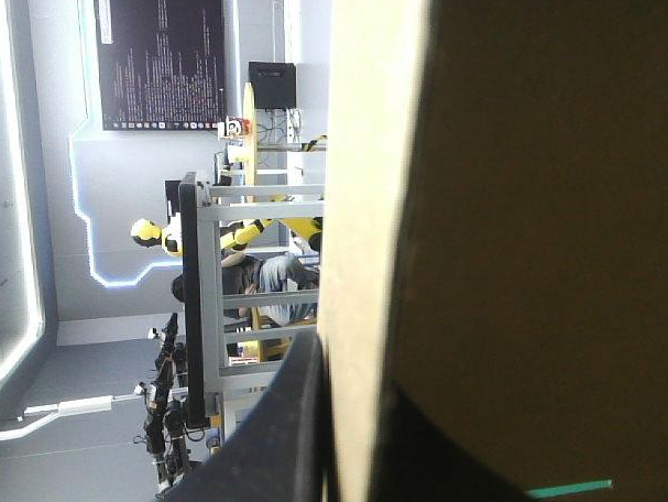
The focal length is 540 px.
- Please tell me the depth of the spot at pixel (x=119, y=400) as seen from the camera. (in meters) Format: JSON
- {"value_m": 2.30}
- In three-dimensional space, how far apart are the spot at pixel (x=26, y=21) and the spot at pixel (x=250, y=99) (meters)? Format: JSON
- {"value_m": 3.17}
- how far between the spot at pixel (x=277, y=407) and the spot at pixel (x=119, y=400)
(in meters) Format: JSON
- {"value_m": 2.46}
- Give me the direct distance from the spot at pixel (x=288, y=277) to the spot at pixel (x=15, y=378). (in meters) Format: JSON
- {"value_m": 2.74}
- How far from the camera would you say the spot at pixel (x=298, y=177) is (meters)? Format: JSON
- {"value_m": 5.28}
- Tell me how much more distant the spot at pixel (x=15, y=378) is than the spot at pixel (x=288, y=277). (in meters) Format: JSON
- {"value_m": 0.95}
- between the spot at pixel (x=26, y=21) and the spot at pixel (x=277, y=407) which is further from camera
Format: JSON
- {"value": "spot at pixel (x=26, y=21)"}
- Let me know the depth of the spot at pixel (x=250, y=99). (in meters) Format: JSON
- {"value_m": 3.30}
